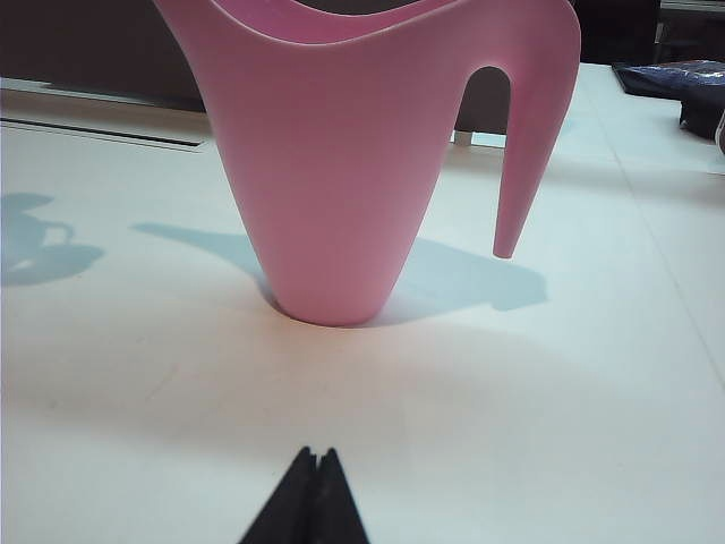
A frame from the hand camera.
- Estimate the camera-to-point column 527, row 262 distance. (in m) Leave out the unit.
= 0.447
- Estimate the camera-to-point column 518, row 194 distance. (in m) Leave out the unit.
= 0.318
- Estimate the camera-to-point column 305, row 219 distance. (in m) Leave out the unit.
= 0.298
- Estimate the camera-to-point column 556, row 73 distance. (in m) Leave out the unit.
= 0.273
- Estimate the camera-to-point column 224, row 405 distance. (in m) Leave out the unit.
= 0.294
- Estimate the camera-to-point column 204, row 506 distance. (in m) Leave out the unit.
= 0.242
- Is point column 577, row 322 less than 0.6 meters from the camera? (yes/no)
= yes
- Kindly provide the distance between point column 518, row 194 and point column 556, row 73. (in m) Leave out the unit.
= 0.073
